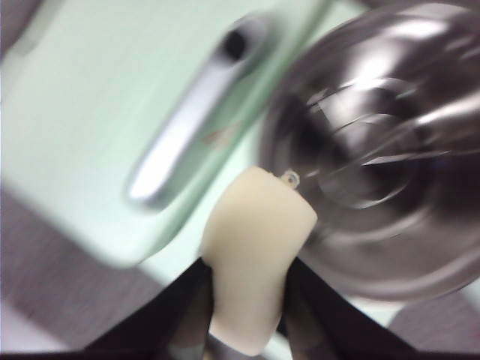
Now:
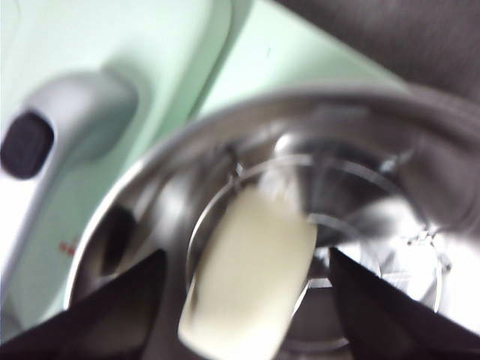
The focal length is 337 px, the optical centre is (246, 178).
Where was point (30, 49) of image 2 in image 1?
[207, 12]
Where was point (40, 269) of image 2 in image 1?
[197, 146]
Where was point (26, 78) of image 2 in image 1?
[202, 29]
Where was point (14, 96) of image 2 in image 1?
[192, 39]
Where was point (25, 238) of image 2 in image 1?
[212, 109]
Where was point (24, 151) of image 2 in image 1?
[227, 53]
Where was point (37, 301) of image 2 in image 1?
[186, 173]
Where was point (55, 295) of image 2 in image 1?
[194, 174]
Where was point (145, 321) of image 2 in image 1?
on the gripper
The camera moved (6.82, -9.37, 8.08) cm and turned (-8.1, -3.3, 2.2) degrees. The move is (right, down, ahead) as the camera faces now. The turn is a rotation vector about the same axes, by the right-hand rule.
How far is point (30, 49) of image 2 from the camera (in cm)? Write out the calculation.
Match in image 1: (207, 12)
Lens distortion: small
Without the rotation = (207, 12) rotated by (8.1, 3.3, -2.2) degrees = (216, -49)
Disparity in x = 216 - 30 = 186 px
Pixels from centre = 216 - 246 = -30 px
Depth = (focal length * move right - pixels from centre * move ahead) / disparity = (337 * 6.82 - (-30) * 8.08) / 186 = (2298.34 - (-242.4)) / 186 = 2540.74 / 186 = 13.7 cm
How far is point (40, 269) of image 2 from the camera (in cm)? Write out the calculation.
Match in image 1: (197, 146)
Lens distortion: small
Without the rotation = (197, 146) rotated by (8.1, 3.3, -2.2) degrees = (214, 99)
Disparity in x = 214 - 40 = 174 px
Pixels from centre = 214 - 246 = -32 px
Depth = (focal length * move right - pixels from centre * move ahead) / disparity = (337 * 6.82 - (-32) * 8.08) / 174 = (2298.34 - (-258.56)) / 174 = 2556.9 / 174 = 14.7 cm
